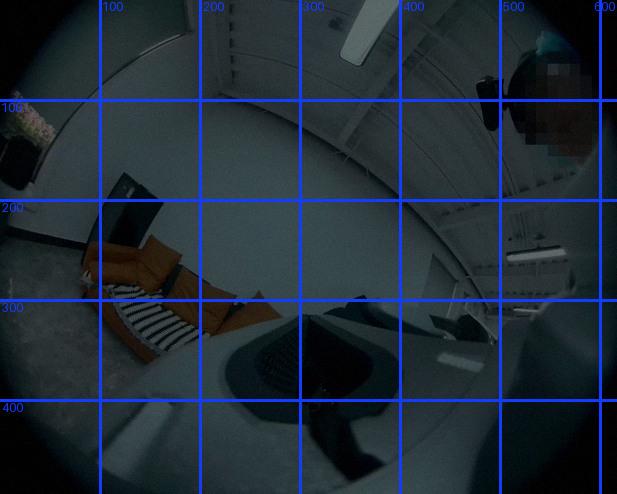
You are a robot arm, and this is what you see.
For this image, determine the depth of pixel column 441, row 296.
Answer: about 204 centimeters
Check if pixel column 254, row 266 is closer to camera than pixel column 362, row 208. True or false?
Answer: true
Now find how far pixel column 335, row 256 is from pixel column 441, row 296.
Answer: about 231 centimeters
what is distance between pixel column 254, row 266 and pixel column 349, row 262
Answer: about 103 centimeters
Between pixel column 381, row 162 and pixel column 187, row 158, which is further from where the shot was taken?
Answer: pixel column 381, row 162
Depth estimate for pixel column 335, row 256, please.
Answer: about 160 centimeters
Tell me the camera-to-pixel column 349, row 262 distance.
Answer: about 163 centimeters
